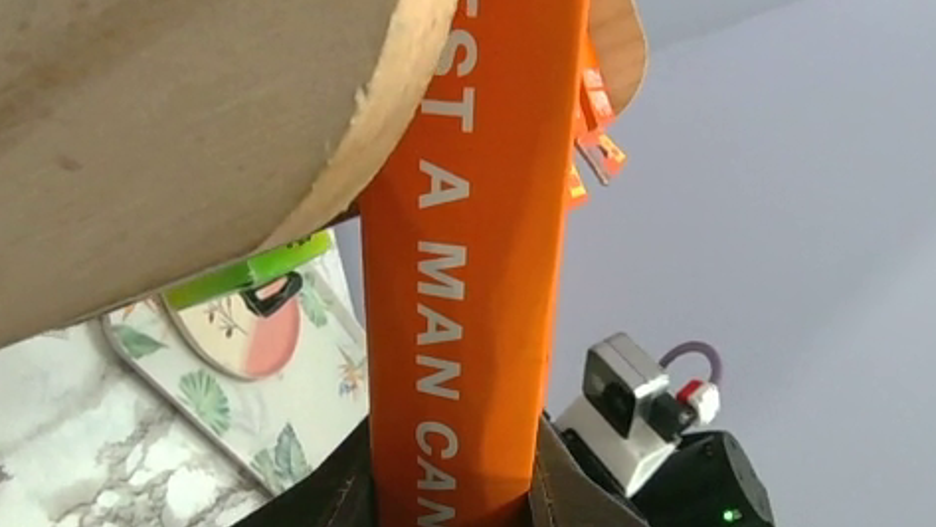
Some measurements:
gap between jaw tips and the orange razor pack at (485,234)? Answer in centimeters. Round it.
Around 7 cm to the orange razor pack at (485,234).
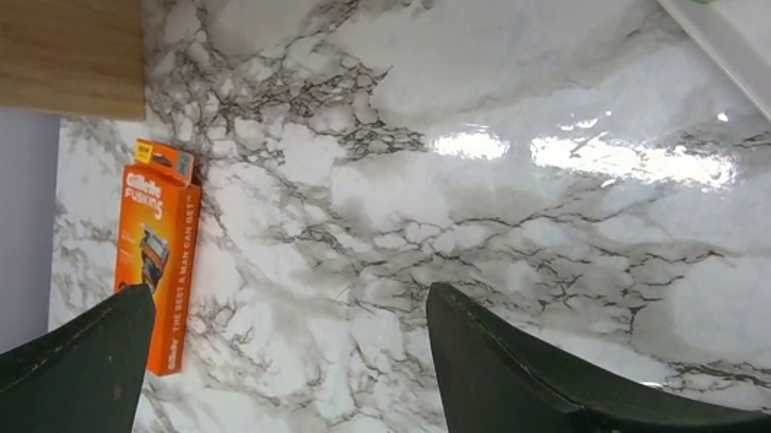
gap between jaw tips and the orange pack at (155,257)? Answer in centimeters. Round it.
Around 38 cm to the orange pack at (155,257).
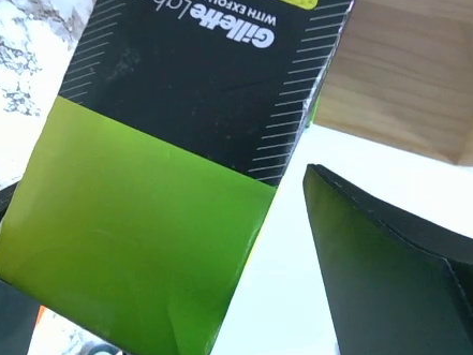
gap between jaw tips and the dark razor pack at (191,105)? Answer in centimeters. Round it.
Around 6 cm to the dark razor pack at (191,105).
